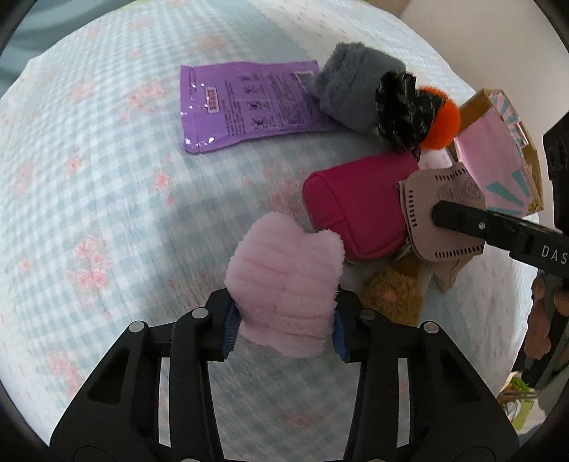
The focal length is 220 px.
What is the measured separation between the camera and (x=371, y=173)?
13.7 cm

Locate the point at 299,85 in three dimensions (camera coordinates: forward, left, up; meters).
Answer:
(0.174, -0.014, 0.123)

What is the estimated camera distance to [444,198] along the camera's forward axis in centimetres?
12.7

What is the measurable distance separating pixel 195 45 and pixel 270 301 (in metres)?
0.253

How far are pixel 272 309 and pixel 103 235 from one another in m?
0.119

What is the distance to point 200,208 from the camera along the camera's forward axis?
0.430ft

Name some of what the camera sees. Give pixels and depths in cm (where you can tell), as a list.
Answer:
- magenta pouch (356, 206): 12.8 cm
- beige pouch (445, 195): 12.7 cm
- purple packet (249, 103): 15.6 cm
- light chequered cloth (89, 178)

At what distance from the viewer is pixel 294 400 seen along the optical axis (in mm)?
111

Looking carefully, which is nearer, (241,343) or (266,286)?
(266,286)

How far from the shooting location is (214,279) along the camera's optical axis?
12.2 centimetres

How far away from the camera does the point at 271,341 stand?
97 mm

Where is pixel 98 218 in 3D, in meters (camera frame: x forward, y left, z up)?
(0.109, 0.126, 0.001)

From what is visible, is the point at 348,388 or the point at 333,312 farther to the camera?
the point at 348,388

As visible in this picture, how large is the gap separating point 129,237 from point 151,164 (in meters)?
0.052

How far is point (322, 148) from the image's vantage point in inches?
6.57

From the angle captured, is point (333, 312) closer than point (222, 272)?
Yes

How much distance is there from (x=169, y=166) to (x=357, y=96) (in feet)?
0.479

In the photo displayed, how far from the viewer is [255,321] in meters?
0.096
